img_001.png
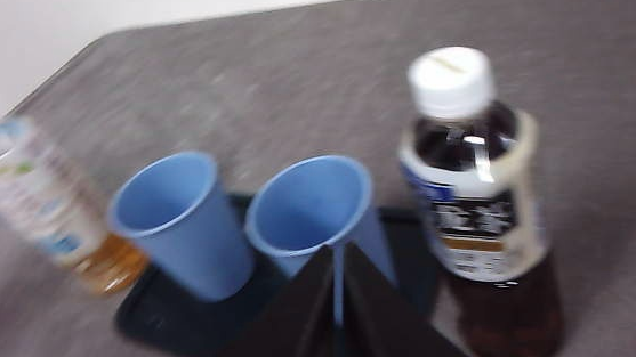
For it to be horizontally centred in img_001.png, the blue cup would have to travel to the right.
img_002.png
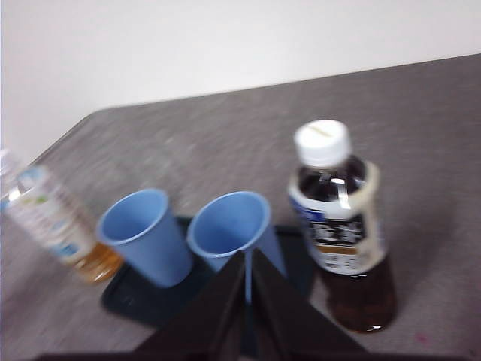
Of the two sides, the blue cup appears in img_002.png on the left.
